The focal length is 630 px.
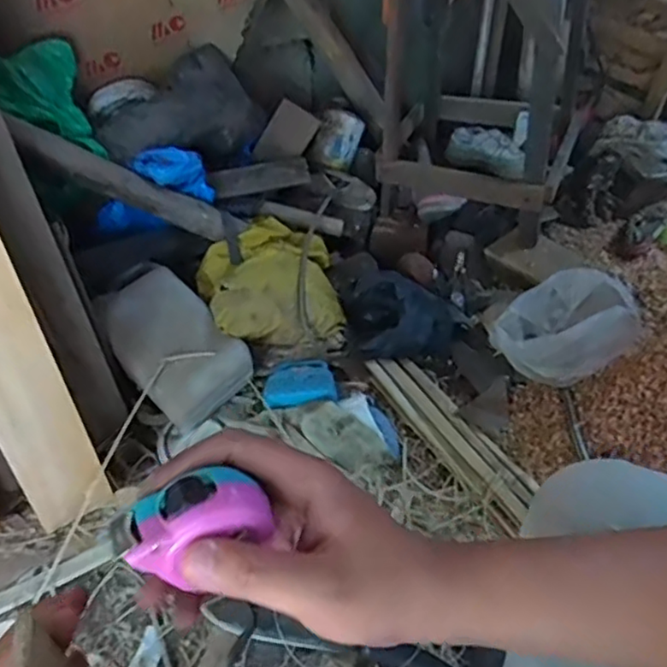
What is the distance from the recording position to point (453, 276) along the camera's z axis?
56.38 inches

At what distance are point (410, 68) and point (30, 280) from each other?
1044mm

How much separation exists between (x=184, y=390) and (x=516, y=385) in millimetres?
602

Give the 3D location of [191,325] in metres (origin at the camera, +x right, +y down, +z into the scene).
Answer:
(-0.243, -0.014, 1.091)

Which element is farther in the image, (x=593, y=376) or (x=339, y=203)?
(x=339, y=203)

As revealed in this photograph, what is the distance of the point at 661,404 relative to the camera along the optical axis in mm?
1050

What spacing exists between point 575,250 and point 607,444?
52.4 cm

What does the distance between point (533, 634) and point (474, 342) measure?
985 mm

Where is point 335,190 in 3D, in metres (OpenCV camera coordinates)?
(0.005, -0.316, 1.397)

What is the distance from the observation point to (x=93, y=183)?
106.4cm

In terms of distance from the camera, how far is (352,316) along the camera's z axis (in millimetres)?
1270

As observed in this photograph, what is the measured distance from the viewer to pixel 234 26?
48.23 inches

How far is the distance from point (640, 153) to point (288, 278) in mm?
863

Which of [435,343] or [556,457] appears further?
[435,343]

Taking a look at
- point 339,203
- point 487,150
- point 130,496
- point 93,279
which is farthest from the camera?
point 487,150

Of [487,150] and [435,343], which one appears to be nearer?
[435,343]

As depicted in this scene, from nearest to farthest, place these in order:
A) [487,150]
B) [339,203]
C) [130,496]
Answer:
1. [130,496]
2. [339,203]
3. [487,150]

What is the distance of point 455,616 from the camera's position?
311 mm

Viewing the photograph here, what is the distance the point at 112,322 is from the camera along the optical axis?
107.6 cm

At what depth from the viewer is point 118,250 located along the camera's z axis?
1.21 m

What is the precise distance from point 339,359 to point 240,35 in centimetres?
66.5

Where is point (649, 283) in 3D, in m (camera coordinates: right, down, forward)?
(0.636, -0.101, 1.276)

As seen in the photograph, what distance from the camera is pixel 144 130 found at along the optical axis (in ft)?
3.70
